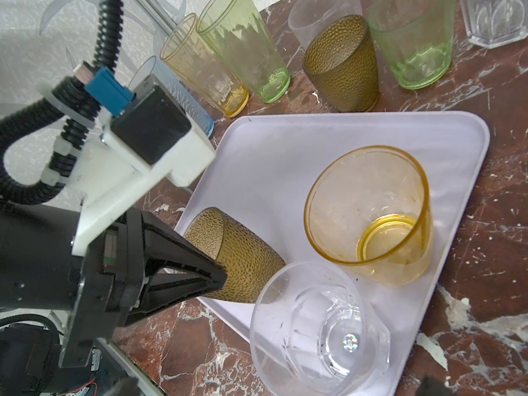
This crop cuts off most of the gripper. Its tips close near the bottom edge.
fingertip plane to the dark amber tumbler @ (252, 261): 156 millimetres
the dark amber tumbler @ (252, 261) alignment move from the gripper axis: 23 millimetres left / 50 millimetres down
